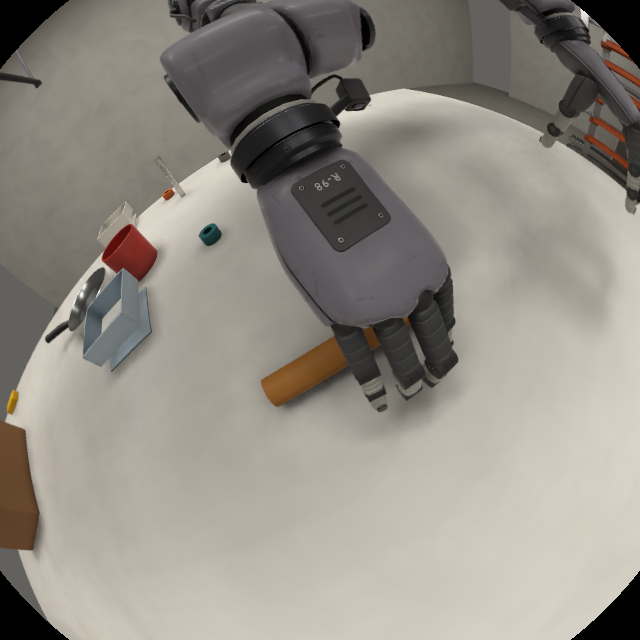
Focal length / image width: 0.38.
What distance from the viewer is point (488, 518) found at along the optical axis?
12.7 centimetres

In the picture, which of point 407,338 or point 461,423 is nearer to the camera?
point 407,338

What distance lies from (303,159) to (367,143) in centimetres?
46.7

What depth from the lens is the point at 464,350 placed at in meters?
0.205

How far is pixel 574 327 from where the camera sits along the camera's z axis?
17.4cm

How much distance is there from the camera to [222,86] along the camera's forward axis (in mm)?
73

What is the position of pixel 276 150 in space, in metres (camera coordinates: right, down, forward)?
(-0.020, -0.078, 0.092)

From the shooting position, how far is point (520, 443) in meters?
0.150

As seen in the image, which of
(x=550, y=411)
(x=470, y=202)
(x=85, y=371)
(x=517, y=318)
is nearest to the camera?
(x=550, y=411)

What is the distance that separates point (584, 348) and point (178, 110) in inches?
159.85

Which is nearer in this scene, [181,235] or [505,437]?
[505,437]

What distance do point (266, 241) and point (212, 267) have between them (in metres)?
0.093

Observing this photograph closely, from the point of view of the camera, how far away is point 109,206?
92.39 inches

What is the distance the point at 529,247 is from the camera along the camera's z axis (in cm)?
23.4

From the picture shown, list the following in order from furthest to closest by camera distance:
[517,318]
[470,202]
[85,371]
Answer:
[85,371]
[470,202]
[517,318]

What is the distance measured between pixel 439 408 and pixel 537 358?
12.3 cm

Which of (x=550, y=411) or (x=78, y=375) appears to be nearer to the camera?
(x=550, y=411)

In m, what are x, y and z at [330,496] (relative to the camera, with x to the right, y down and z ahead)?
(0.009, 0.154, 0.175)

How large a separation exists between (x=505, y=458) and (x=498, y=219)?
305mm

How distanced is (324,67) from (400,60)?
5.884 metres

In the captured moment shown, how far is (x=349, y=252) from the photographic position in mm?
105

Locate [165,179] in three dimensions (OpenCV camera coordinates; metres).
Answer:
(-2.257, -2.053, 2.669)

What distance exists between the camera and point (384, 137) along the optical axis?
17.22 inches
